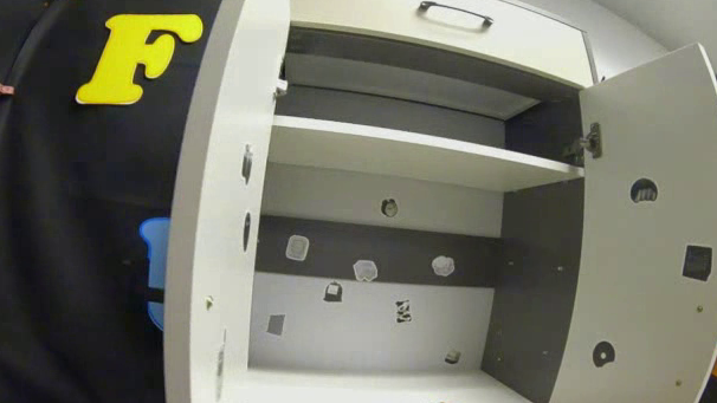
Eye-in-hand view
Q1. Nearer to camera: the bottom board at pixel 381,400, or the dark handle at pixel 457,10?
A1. dark handle

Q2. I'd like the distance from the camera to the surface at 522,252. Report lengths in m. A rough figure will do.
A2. 0.69

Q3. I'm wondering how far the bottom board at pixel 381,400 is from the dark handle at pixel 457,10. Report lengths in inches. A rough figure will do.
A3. 29

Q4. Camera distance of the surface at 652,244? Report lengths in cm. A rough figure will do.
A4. 36

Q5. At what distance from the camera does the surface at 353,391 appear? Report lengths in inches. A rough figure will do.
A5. 24

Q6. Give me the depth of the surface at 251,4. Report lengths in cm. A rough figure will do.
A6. 20

